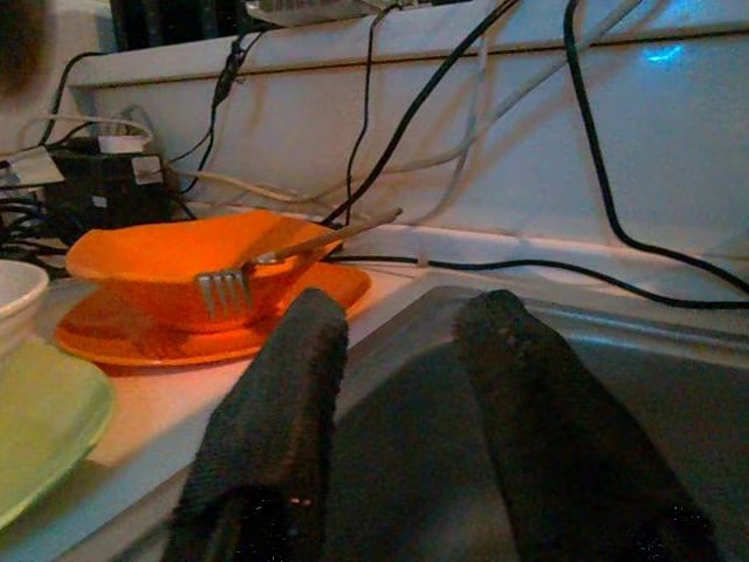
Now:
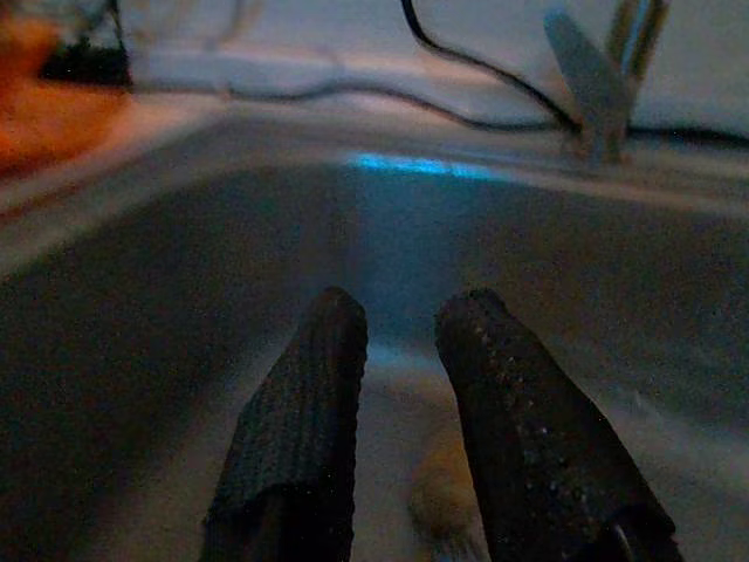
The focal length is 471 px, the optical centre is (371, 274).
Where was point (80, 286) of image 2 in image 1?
[356, 437]
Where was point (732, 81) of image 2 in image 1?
out of view
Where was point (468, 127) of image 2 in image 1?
[653, 300]
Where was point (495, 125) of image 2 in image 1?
[683, 303]
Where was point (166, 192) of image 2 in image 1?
[409, 358]
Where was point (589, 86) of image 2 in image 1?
out of view
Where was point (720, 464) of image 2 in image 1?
out of view
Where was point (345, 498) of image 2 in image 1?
on the gripper
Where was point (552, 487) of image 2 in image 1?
on the gripper
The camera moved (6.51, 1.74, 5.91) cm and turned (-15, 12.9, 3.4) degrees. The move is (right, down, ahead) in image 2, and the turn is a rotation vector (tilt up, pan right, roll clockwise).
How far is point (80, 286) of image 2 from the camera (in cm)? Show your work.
Same point in image 1: (356, 437)
Lens distortion: small
Without the rotation = (356, 437) rotated by (15, -12.9, -3.4) degrees = (257, 314)
Parallax in x = 257 - 80 = 177 px
Pixels from centre = 257 - 371 = -114 px
Depth = (focal length * move right - pixels from centre * move ahead) / parallax = (471 * 6.51 - (-114) * 5.91) / 177 = (3066.21 - (-673.74)) / 177 = 3739.95 / 177 = 21.1 cm
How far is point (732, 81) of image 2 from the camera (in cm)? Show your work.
Same point in image 1: out of view, so can't triangulate
Depth ~ 30.3 cm
